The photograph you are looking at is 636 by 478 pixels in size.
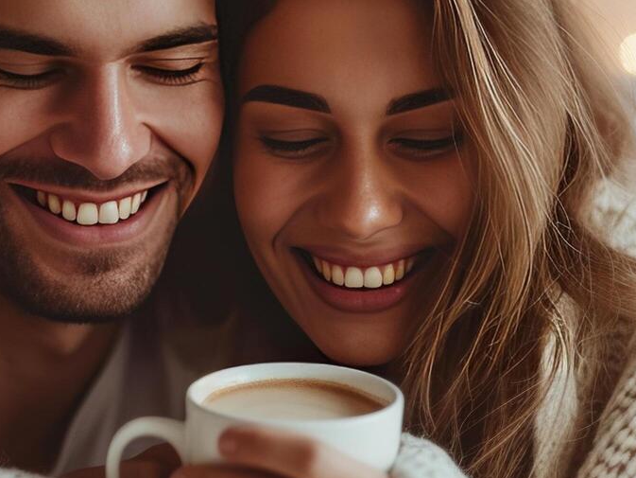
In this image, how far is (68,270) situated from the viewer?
1146 mm

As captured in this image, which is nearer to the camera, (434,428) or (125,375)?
(434,428)

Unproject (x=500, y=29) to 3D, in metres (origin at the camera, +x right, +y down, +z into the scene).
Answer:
(0.17, -0.19, 1.05)

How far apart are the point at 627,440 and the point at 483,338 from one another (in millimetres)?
187

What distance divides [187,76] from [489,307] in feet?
1.19

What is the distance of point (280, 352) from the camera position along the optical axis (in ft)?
4.20

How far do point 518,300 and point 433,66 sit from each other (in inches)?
9.0

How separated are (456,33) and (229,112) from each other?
0.27 m

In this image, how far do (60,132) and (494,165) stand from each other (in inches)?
15.9

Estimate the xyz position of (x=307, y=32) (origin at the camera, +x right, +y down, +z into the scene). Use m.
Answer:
(-0.01, -0.19, 1.05)

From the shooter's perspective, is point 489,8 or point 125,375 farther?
point 125,375

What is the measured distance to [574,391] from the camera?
103cm

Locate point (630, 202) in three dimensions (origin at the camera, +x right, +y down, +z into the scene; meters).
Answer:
(0.31, -0.04, 1.13)

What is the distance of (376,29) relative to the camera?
1041 mm

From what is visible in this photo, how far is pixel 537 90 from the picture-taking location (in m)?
1.06

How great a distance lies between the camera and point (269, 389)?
32.5 inches

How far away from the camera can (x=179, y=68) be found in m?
1.10

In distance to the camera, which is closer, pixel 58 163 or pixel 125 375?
pixel 58 163

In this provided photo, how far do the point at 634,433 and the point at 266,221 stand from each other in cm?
39

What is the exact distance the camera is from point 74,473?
3.05ft

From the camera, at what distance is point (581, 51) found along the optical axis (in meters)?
1.16
